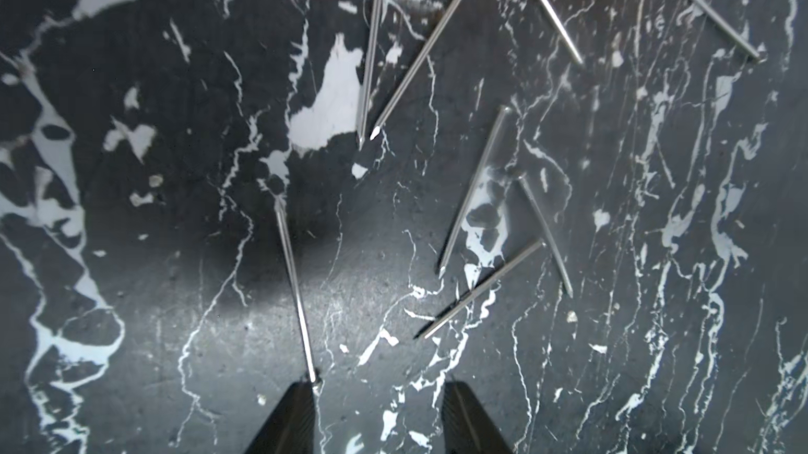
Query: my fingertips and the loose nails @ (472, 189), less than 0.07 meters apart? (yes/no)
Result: No.
